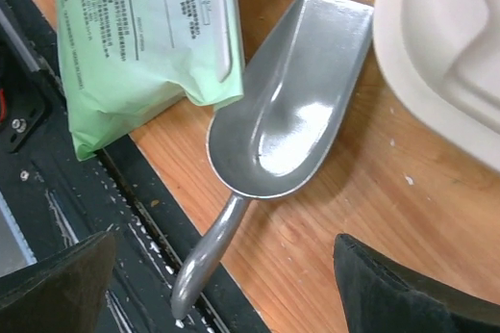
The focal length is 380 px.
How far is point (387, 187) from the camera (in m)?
0.240
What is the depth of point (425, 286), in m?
0.091
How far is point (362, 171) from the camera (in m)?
0.247
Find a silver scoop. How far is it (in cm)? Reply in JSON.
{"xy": [270, 140], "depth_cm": 26.9}
